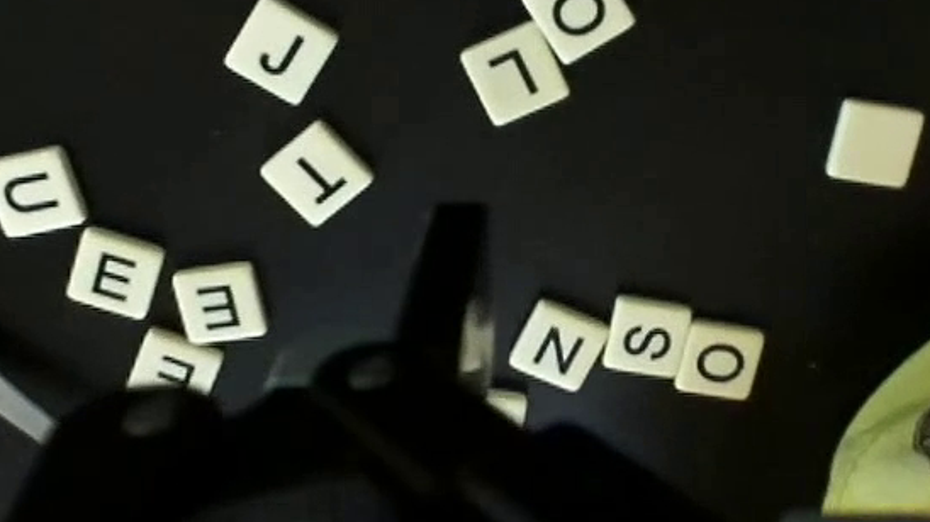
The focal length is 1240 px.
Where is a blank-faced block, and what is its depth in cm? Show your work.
Position in the image: (876, 141)
Edge pixels: (834, 134), (914, 154)
Apparent span = √((914 − 834)² + (154 − 134)²) = 82 px
Actual span ≈ 2.0 cm
Depth = focal length × actual span ÷ apparent span = 1240 × 2.0 ÷ 82 = 30.2 cm
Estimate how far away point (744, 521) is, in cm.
32.7
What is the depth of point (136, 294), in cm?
29.5
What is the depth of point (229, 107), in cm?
28.2
